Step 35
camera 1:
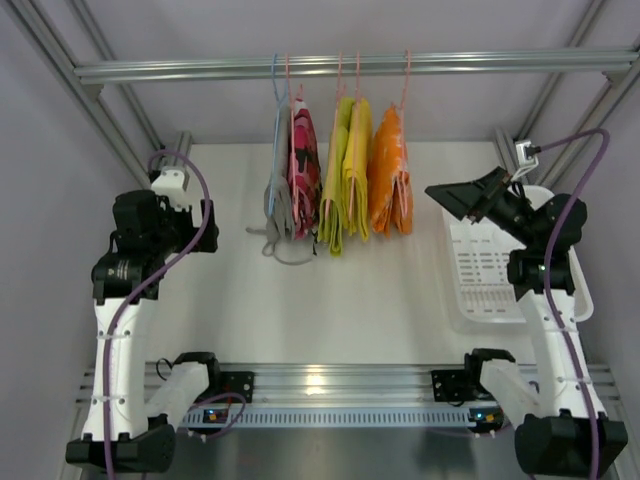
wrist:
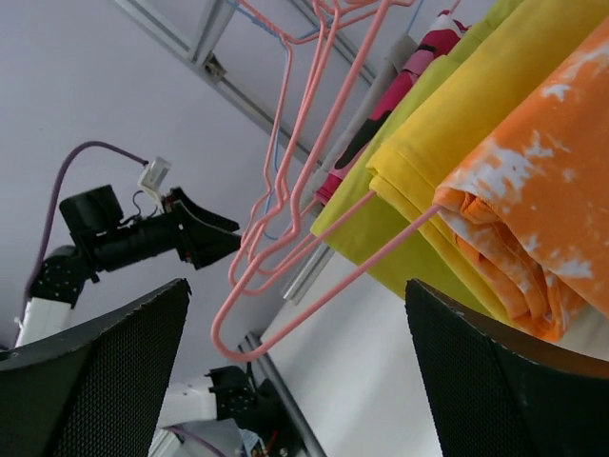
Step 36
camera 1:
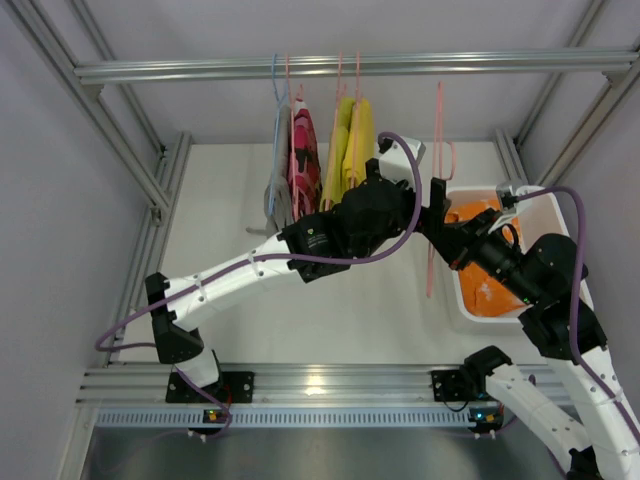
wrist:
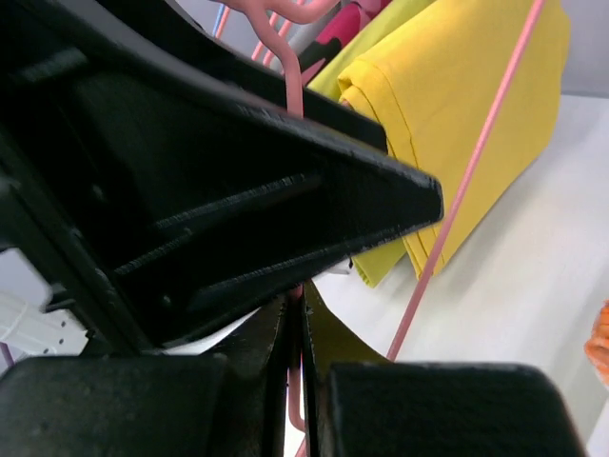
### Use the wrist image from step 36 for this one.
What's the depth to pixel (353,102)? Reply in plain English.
11.2in.

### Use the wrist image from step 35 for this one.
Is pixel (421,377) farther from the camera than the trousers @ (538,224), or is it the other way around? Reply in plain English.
That's pixel (421,377).

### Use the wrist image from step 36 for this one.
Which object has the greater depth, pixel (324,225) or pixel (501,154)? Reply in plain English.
Pixel (501,154) lies farther out.

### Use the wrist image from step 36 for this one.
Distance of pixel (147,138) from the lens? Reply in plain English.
Roughly 2.9in.

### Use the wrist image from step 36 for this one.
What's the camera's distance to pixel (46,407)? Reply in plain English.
1.2in or so.

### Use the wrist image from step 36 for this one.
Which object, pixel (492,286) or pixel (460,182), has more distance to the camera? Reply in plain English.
Pixel (492,286).

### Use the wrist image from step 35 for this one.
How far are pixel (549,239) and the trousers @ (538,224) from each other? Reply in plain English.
Around 0.6in.

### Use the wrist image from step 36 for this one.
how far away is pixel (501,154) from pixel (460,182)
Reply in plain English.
They're about 3.5in apart.

